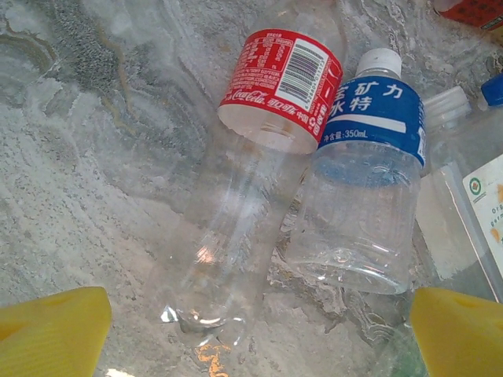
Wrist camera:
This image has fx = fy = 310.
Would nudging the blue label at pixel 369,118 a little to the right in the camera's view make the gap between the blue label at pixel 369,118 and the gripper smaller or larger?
larger
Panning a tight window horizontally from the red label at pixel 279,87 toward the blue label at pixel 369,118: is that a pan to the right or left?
right
